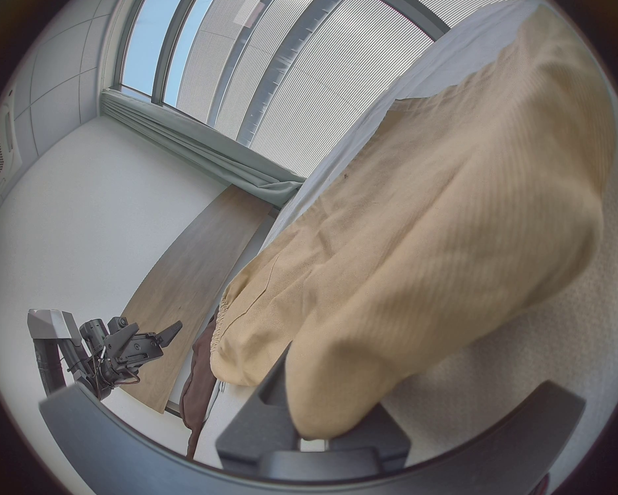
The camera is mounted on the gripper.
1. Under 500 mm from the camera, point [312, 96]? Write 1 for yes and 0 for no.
0
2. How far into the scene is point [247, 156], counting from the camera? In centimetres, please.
106.9 cm
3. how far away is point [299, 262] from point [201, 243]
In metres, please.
0.999 m
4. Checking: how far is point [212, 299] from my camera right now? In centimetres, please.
81.6 cm
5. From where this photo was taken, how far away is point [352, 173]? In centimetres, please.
21.0 cm
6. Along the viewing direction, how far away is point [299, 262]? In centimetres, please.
17.1 cm
